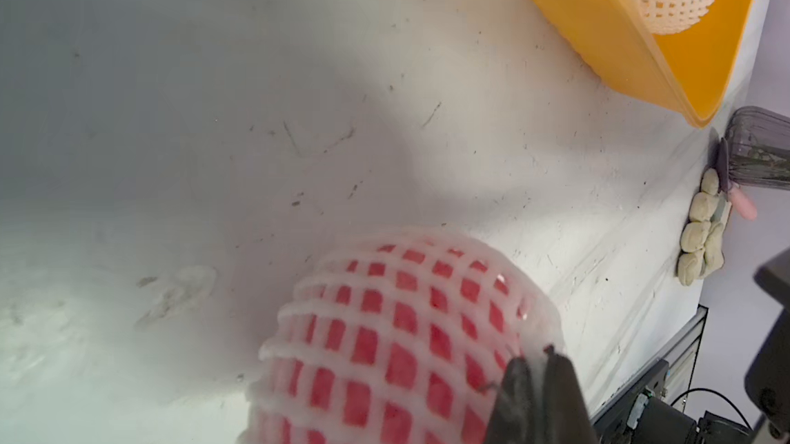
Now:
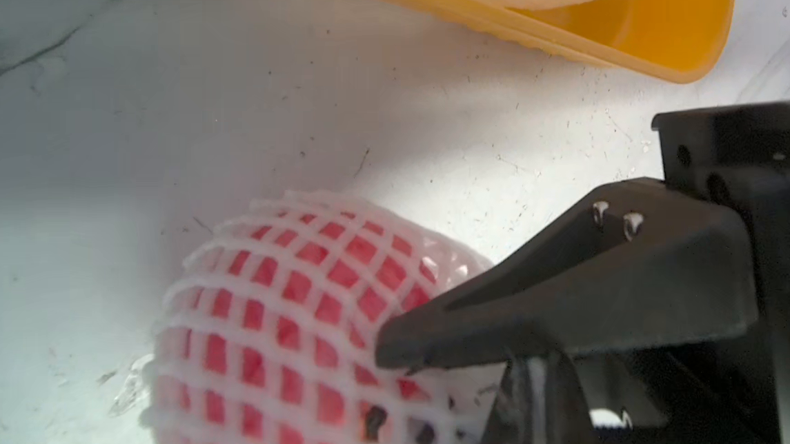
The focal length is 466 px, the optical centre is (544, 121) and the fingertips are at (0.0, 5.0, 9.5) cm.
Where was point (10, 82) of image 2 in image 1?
out of view
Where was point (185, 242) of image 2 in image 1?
[270, 148]
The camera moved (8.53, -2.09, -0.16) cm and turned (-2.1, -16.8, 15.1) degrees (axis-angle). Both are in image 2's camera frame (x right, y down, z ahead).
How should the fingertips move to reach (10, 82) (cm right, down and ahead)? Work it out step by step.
In image 1: out of view, so can't triangulate
Estimated depth ~ 12.9 cm
Right of the camera = (x - centre x) * depth / focal length = (10 - 544) * 12.9 / 466 = -14.8 cm
Down from the camera = (y - centre y) * depth / focal length = (82 - 121) * 12.9 / 466 = -1.1 cm
From the fingertips = (right, down, depth) - fingertips = (-14.8, -1.1, 12.9) - (0.0, 5.0, 9.5) = (-14.8, -6.1, 3.4) cm
If I closed now, would that point be between the fingertips? no
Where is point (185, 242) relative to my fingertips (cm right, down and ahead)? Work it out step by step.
In image 1: (270, 148)
Lens distortion: small
Without the rotation = (270, 148) rotated by (2.1, 16.8, -15.1) degrees = (442, 175)
Parallax in x = 442 - 185 = 257 px
Pixels from centre = 442 - 544 = -102 px
Depth = (focal length * move right - pixels from centre * move ahead) / parallax = (466 * 8.53 - (-102) * (-0.16)) / 257 = (3974.98 - 16.32) / 257 = 3958.66 / 257 = 15.4 cm
Right of the camera ~ -11.9 cm
Down from the camera ~ 3.7 cm
From the fingertips = (right, down, depth) - fingertips = (-11.9, 3.7, 15.4) - (0.0, 5.0, 9.5) = (-11.9, -1.3, 5.9) cm
If I closed now, would that point be between the fingertips? no
